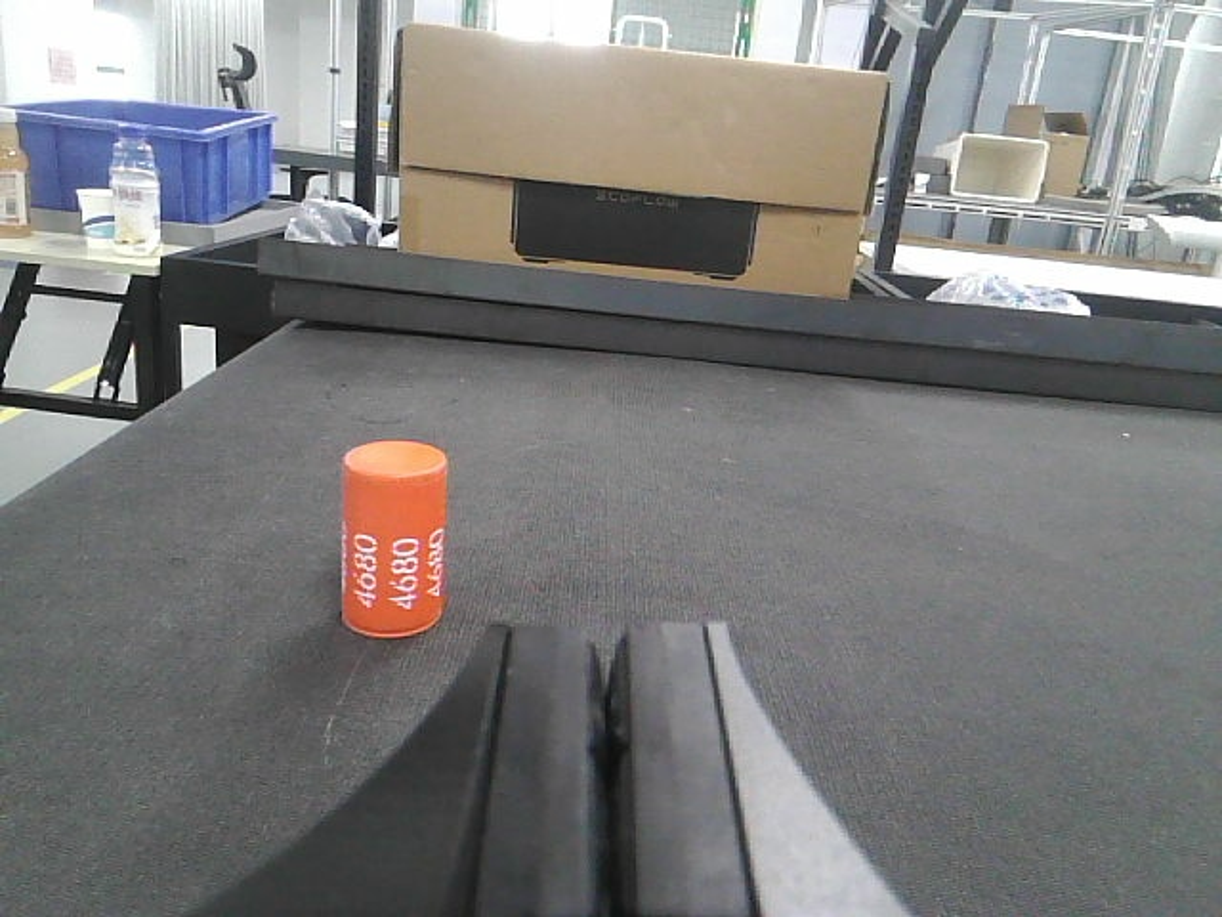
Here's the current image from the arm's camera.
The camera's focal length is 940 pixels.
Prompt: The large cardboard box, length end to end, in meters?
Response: approx. 0.47 metres

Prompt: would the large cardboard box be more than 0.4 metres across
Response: no

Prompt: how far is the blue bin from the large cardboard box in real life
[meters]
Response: approx. 0.93 metres

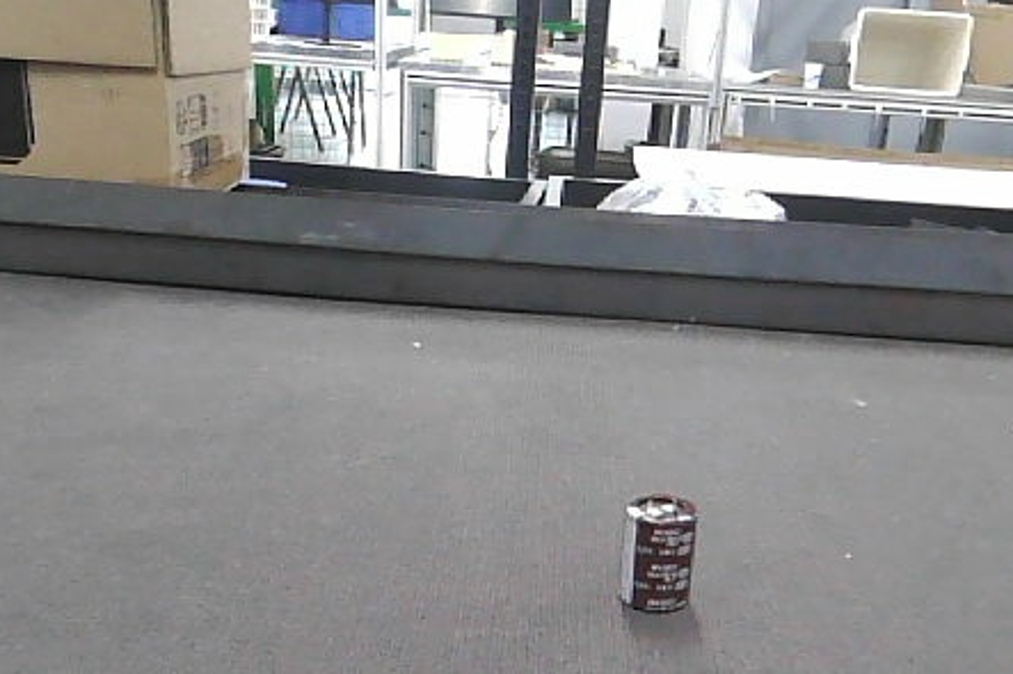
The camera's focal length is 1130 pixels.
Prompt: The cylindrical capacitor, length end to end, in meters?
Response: approx. 0.05 metres

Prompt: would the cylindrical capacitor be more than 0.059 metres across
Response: no

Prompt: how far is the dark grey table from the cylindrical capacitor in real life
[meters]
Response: approx. 0.22 metres

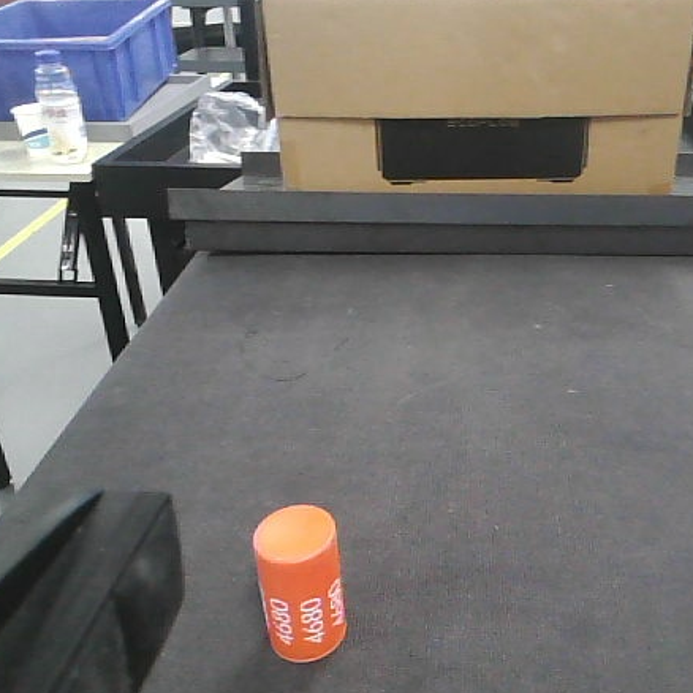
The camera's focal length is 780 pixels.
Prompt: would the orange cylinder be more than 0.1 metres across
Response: no

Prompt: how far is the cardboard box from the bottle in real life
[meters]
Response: approx. 0.85 metres

